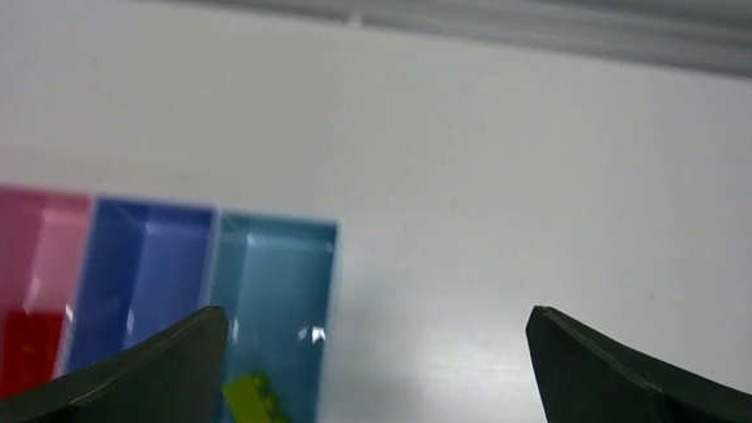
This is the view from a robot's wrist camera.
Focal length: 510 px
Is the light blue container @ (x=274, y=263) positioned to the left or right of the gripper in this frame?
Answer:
Looks like left.
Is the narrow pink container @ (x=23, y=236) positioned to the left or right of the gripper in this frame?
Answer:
Looks like left.
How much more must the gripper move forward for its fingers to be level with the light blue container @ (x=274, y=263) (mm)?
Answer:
That'd be 149 mm.
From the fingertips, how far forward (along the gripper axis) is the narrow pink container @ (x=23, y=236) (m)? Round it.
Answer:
About 0.15 m, forward only.
